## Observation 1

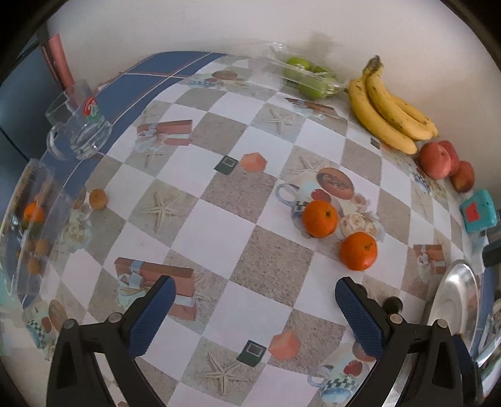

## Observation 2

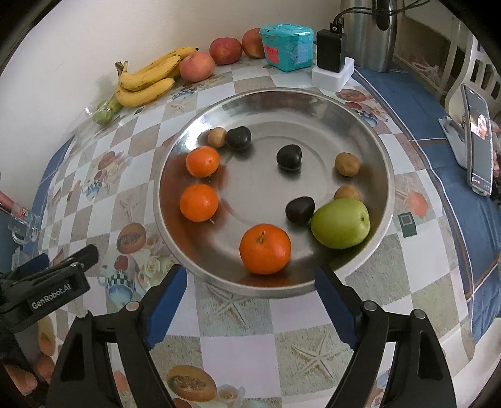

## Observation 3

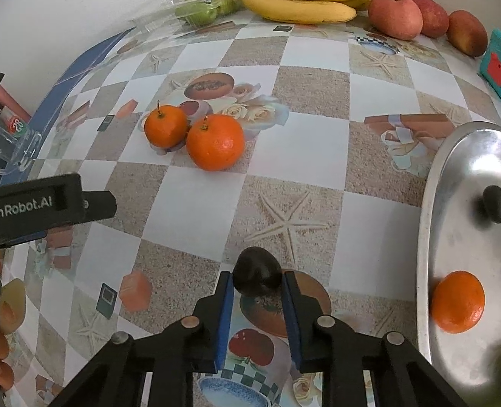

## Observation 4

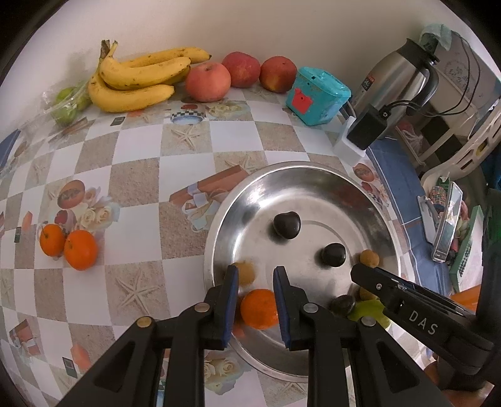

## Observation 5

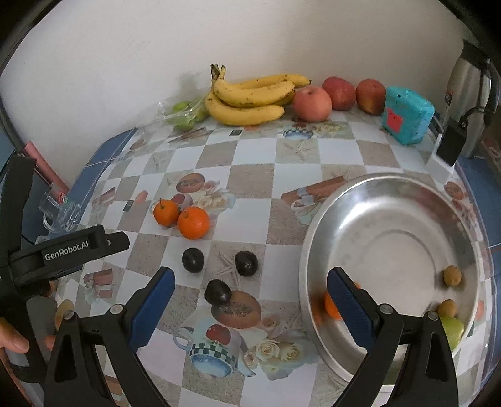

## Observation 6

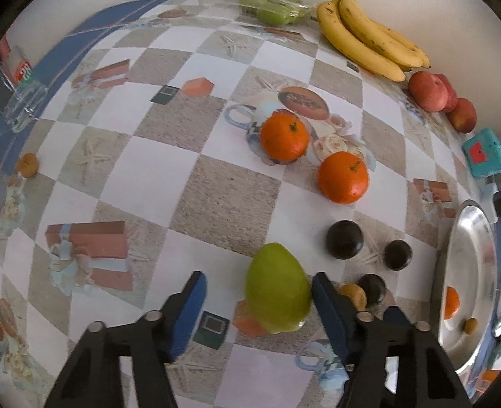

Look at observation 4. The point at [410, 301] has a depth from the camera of 8 cm.
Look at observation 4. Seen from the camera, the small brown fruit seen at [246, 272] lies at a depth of 18 cm.
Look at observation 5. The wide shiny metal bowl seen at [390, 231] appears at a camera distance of 18 cm.
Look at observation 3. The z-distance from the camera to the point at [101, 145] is 22 cm.
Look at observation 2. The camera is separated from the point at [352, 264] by 12 cm.
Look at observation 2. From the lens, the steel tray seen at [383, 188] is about 14 cm away.
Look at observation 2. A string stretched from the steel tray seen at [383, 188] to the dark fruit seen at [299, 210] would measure 8 cm.
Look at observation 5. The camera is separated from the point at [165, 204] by 25 cm.
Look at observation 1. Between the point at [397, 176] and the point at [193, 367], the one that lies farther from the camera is the point at [397, 176].
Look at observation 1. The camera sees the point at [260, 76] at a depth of 31 cm.
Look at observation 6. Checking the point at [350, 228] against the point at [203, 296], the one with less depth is the point at [203, 296].
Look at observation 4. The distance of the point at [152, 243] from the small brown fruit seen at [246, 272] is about 10 cm.
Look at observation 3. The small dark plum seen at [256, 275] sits 12 cm from the camera.
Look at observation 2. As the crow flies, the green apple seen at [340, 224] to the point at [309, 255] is 5 cm.
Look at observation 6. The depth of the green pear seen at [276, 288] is 10 cm.
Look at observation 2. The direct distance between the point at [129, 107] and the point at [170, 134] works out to 25 cm.
